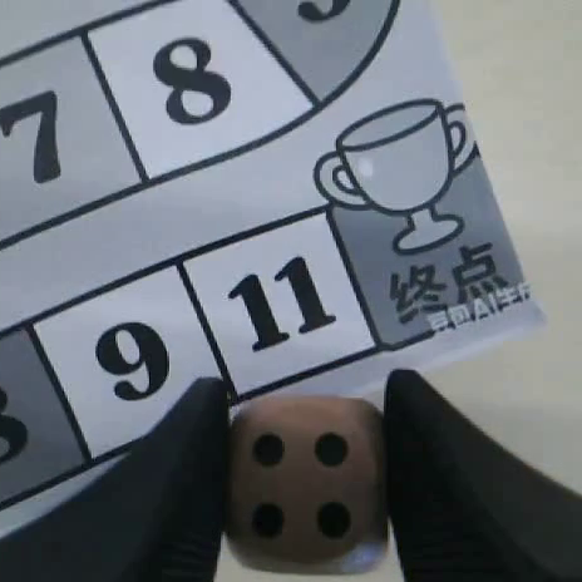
Question: Determine the physical width of the die located at [309, 514]. Use centimetres. A rough figure will do.
Answer: 3

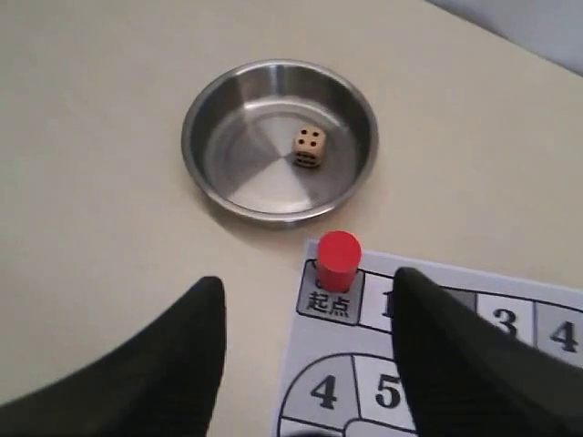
Question: Determine the physical width of the steel bowl located at [243, 122]. Use centimetres. A rough figure will do.
Answer: 18

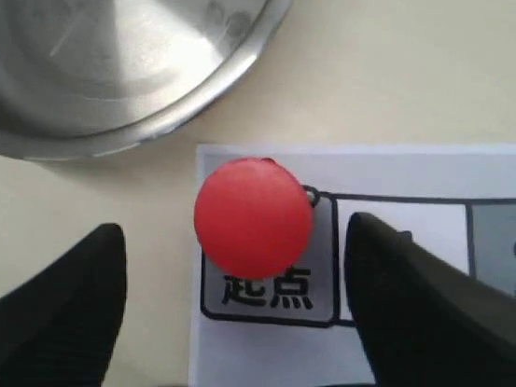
Question: Determine the physical width of the plain red disc located at [253, 212]. Use centimetres. A rough figure will do.
Answer: 3

